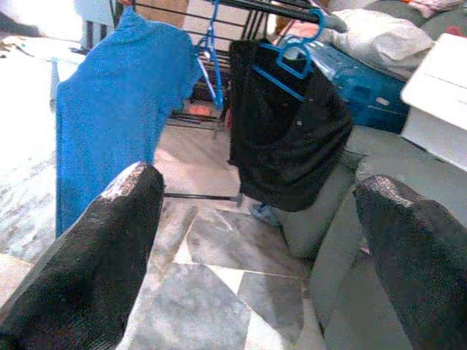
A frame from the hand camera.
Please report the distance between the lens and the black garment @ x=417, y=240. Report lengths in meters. 0.071 m.
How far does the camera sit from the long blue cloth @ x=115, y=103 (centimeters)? 53.3 cm.
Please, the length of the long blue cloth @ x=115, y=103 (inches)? 14.6 in.
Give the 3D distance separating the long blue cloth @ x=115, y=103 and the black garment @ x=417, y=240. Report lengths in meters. 0.546 m.
